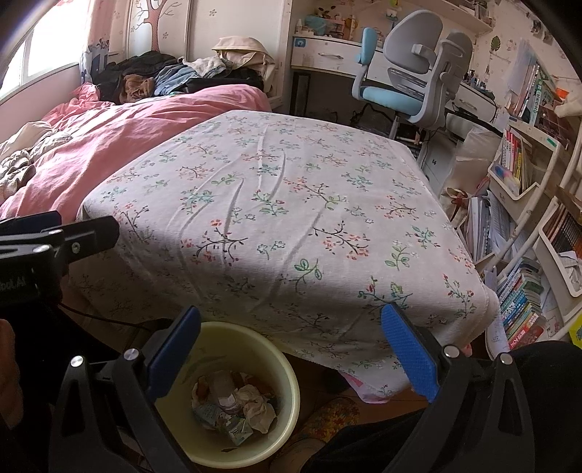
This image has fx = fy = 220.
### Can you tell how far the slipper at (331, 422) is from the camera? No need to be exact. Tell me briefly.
Approximately 36 cm.

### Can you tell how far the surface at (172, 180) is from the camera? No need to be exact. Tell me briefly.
Approximately 25 cm.

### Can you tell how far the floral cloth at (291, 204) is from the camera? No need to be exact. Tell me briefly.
Approximately 24 cm.

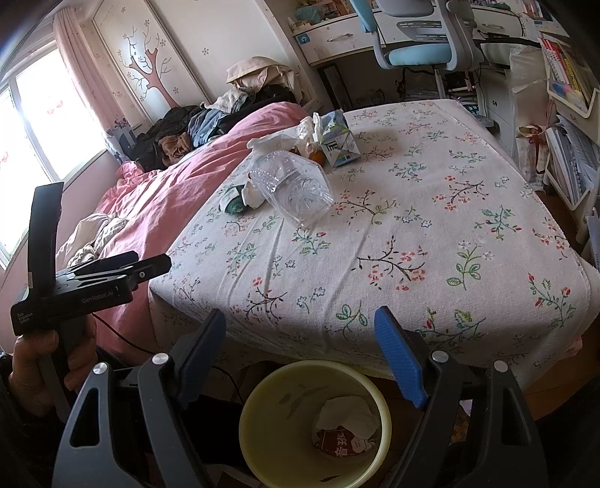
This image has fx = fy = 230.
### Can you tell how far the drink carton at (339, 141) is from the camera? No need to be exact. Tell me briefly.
Approximately 27 cm.

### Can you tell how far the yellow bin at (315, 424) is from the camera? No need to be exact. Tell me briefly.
Approximately 40 cm.

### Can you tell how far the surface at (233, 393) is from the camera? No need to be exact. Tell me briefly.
Approximately 44 cm.

